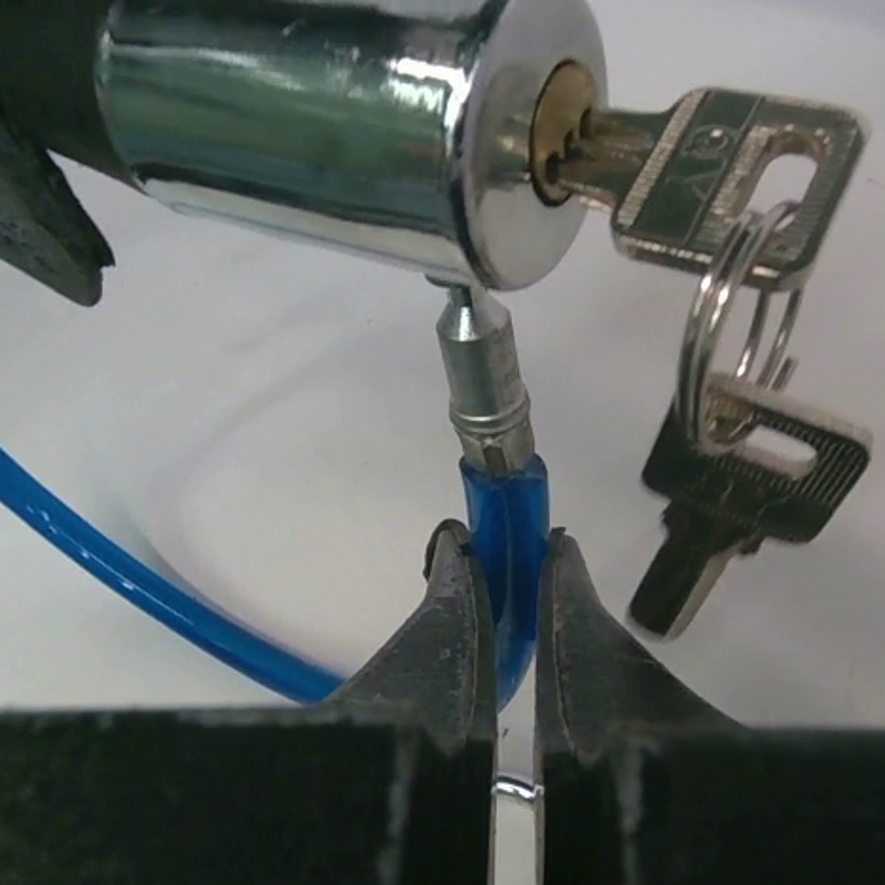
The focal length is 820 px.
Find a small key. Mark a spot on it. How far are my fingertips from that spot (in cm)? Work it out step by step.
Where the fingertips would meet: at (521, 548), depth: about 14.9 cm
Small key: at (671, 165), depth: about 6.9 cm
Forward = object depth - fingertip depth = 6.9 - 14.9 = -8.0 cm
Right of the fingertips: about 1.4 cm
Down from the fingertips: about -4.1 cm
Distance = sqrt(forward^2 + right^2 + down^2) = sqrt((-8.0)^2 + 1.4^2 + (-4.1)^2) = 9.1 cm
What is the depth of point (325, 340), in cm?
36.6
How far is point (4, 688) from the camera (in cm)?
25.7
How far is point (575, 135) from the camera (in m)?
0.075
